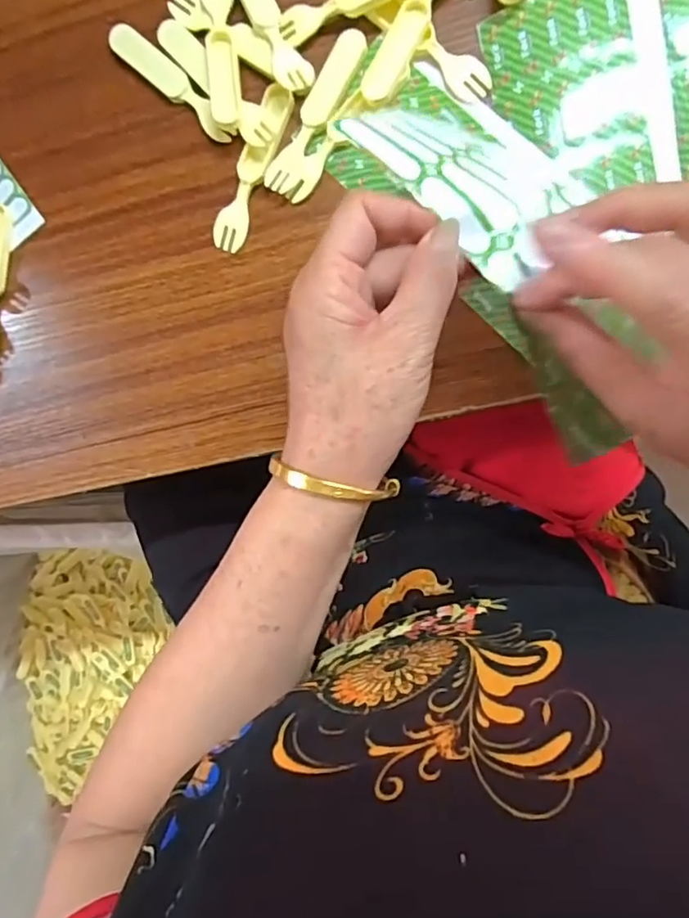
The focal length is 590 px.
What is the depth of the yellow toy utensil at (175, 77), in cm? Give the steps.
Opposite edges: (110, 30), (231, 137)
Actual span ≈ 10.3 cm
Span in the image = √((231 - 110)² + (137 - 30)²) = 162 px
Depth = focal length × actual span / span in the image = 590 × 10.3 / 162 = 37.5 cm
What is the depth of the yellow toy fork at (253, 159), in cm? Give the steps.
Opposite edges: (281, 86), (222, 250)
Actual span ≈ 11.2 cm
Span in the image = √((281 - 222)² + (250 - 86)²) = 174 px
Depth = focal length × actual span / span in the image = 590 × 11.2 / 174 = 38.0 cm
